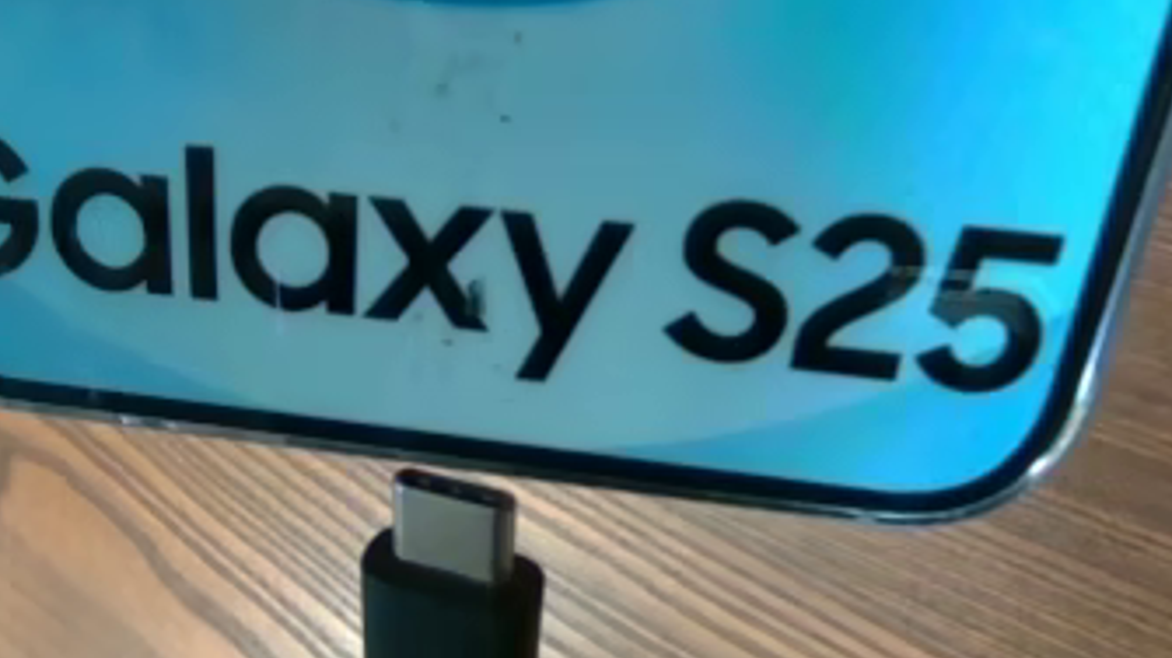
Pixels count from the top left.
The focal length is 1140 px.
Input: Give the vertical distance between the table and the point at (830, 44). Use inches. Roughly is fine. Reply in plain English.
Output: It's 9 inches up.
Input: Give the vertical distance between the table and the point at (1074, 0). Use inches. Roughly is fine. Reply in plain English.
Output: It's 8 inches up.
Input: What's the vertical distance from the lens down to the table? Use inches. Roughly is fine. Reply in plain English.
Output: The camera is at 11 inches.
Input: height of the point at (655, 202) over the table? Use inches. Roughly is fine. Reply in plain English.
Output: Its height is 9 inches.
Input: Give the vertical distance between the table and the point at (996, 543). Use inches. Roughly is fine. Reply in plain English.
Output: Its height is 0 inches.
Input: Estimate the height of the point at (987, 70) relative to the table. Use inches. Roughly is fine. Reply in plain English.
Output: Its height is 8 inches.
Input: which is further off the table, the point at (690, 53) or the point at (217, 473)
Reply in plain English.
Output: The point at (690, 53) is higher.
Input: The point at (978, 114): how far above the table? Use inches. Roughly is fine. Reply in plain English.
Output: It's 8 inches up.
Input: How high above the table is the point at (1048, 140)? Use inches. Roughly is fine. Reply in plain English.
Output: It's 8 inches up.
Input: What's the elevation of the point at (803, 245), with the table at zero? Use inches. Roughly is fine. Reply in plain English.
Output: Its height is 8 inches.
